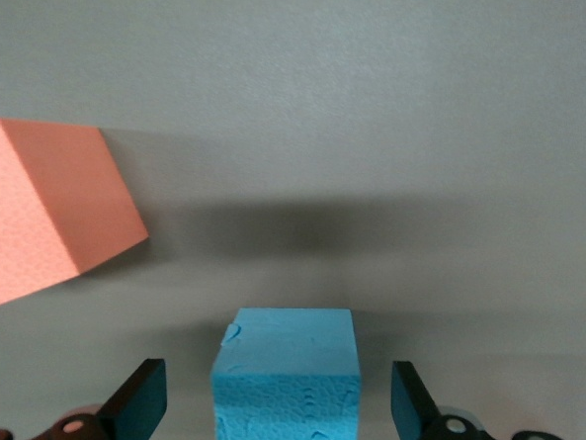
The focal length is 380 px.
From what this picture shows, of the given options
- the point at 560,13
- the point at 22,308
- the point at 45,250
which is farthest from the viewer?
the point at 22,308

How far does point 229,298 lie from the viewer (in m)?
0.21

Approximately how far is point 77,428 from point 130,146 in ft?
0.43

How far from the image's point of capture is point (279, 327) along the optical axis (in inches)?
7.29

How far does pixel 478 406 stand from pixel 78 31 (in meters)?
0.29

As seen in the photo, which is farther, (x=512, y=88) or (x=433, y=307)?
(x=433, y=307)

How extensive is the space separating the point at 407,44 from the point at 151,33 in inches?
4.69

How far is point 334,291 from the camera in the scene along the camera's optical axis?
0.20 m

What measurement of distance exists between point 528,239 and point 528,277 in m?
0.02

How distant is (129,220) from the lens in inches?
7.39

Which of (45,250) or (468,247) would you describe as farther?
(468,247)

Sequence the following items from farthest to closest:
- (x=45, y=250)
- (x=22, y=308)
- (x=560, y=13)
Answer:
(x=22, y=308), (x=560, y=13), (x=45, y=250)

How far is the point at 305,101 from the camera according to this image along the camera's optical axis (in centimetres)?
18.3

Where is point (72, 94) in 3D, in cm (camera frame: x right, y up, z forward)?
(-10.7, 6.1, 18.8)

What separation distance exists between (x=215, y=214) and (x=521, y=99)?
158mm

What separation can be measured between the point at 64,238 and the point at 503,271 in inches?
7.93

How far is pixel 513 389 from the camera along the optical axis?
209 millimetres

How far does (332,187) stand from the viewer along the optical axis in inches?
7.52

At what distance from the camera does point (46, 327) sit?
0.21 meters

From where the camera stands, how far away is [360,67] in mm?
179

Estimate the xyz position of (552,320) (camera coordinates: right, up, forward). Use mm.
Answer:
(140, -54, 200)

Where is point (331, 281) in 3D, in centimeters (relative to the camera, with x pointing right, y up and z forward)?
(2.0, -3.2, 20.2)

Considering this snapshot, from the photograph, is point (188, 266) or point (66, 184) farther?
point (188, 266)
